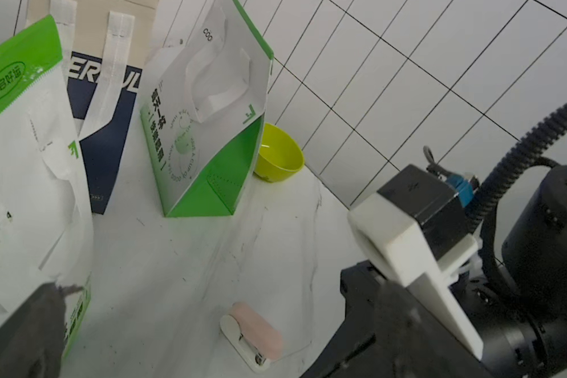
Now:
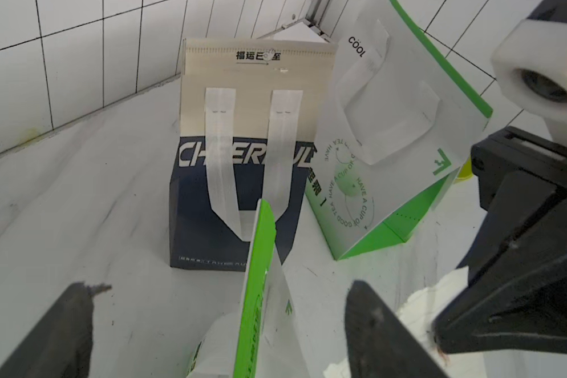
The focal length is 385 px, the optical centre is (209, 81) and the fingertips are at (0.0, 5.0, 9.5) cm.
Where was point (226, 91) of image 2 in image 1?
[69, 3]
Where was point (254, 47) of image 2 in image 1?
out of view
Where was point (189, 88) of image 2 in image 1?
out of view
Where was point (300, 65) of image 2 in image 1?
out of view
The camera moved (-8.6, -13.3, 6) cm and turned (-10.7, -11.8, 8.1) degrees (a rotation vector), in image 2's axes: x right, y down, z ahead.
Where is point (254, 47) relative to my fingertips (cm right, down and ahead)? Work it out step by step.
Same point in image 1: out of view, so can't triangulate
Depth: about 29.4 cm
Right of the camera: about 3.4 cm
Down from the camera: about -2.4 cm
Offset = (right, down, depth) - fingertips = (3.4, -2.4, 29.4) - (0.0, 5.0, 9.5) = (3.4, -7.4, 19.9) cm
If I closed now, would that point be between the fingertips? no
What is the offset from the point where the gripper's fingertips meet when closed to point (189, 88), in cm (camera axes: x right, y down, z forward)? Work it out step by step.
Same point in image 1: out of view, so can't triangulate
Depth: about 30.8 cm
Right of the camera = (x - centre x) * depth / focal length = (189 - 209) * 30.8 / 385 = -1.6 cm
Down from the camera = (y - centre y) * depth / focal length = (88 - 81) * 30.8 / 385 = 0.6 cm
Offset = (right, down, depth) - fingertips = (-1.6, 0.6, 30.8) - (0.0, 5.0, 9.5) = (-1.6, -4.4, 21.3) cm
If I closed now, would that point be between the fingertips? no
